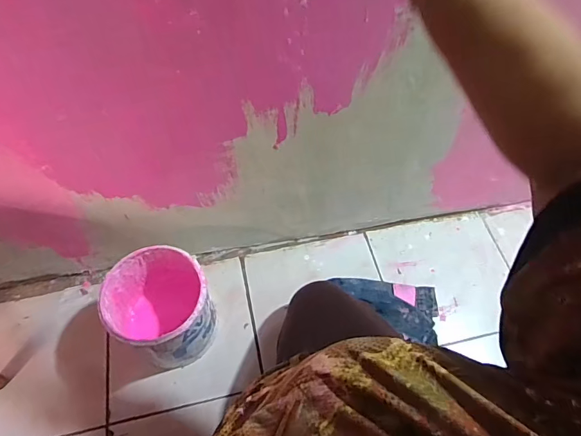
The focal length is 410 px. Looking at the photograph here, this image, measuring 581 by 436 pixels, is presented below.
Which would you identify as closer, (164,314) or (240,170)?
(240,170)

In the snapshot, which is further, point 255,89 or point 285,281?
point 285,281

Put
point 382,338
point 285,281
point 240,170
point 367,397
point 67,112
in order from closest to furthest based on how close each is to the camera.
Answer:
point 367,397 → point 382,338 → point 67,112 → point 240,170 → point 285,281

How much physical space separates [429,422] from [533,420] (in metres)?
0.054

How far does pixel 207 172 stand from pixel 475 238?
63.4 centimetres

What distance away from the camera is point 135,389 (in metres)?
0.792

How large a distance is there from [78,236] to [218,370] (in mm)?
384

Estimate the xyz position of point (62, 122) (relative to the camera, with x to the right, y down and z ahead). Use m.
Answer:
(-0.311, -0.130, 0.565)

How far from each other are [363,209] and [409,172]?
128 mm

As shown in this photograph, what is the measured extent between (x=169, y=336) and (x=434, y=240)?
0.620 metres

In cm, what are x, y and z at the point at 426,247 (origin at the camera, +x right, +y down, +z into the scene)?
(31.5, 6.8, 96.0)

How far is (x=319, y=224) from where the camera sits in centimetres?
92.4

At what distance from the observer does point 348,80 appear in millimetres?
597

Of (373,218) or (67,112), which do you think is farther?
(373,218)

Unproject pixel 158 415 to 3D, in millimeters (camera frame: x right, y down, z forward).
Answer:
(-248, 370, 779)

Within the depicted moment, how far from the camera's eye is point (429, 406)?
0.800 feet

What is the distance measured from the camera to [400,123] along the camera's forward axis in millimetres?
693

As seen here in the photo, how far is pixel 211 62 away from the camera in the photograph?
533mm

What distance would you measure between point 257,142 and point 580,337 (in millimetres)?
523

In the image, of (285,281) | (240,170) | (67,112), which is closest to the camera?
(67,112)

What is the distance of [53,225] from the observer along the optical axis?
2.560ft

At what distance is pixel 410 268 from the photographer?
0.935 m

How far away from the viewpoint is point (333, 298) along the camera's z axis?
724mm
